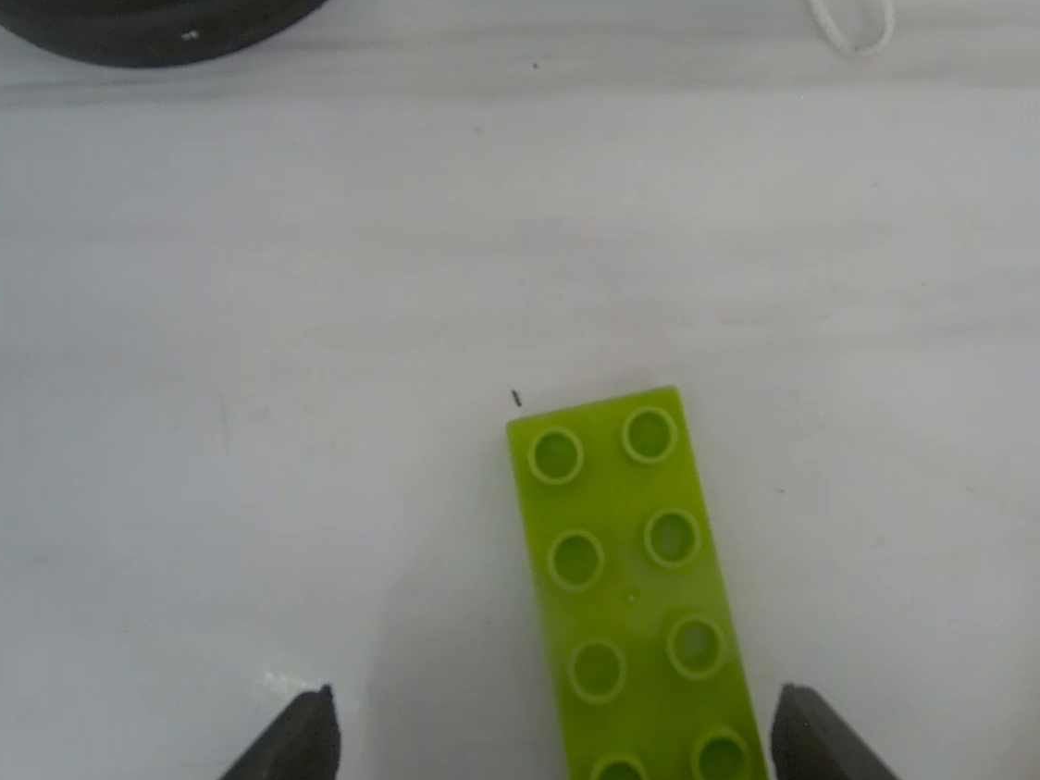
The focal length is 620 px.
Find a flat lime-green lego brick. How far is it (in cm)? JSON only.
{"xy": [634, 612], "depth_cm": 10.3}
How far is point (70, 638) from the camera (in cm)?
11.2
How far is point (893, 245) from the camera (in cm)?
12.5
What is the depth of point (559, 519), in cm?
10.5
